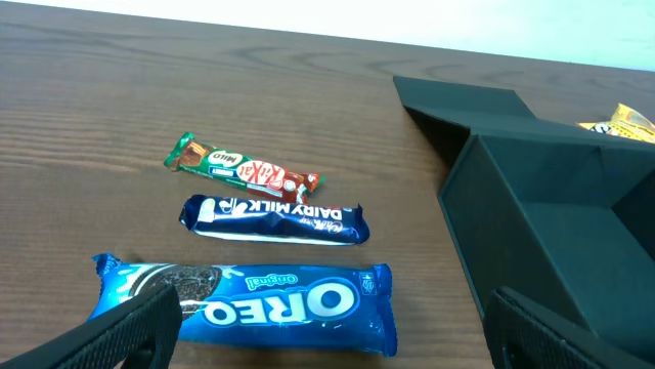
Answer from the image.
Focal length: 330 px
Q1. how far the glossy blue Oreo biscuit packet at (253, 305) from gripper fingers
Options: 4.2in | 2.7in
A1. 4.2in

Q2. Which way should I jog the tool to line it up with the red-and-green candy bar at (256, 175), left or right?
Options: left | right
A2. left

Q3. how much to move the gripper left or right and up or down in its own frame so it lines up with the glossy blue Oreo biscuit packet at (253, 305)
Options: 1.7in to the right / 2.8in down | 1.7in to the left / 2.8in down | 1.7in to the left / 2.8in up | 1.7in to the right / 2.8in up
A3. 1.7in to the left / 2.8in down

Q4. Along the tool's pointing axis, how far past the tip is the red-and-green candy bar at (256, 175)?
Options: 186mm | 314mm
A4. 186mm

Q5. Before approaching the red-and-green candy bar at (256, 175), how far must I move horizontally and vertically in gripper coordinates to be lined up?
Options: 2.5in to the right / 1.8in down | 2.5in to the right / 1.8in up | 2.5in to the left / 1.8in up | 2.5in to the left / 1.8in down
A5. 2.5in to the left / 1.8in down

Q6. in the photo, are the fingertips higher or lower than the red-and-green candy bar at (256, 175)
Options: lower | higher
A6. lower

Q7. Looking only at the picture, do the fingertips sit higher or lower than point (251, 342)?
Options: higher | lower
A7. higher

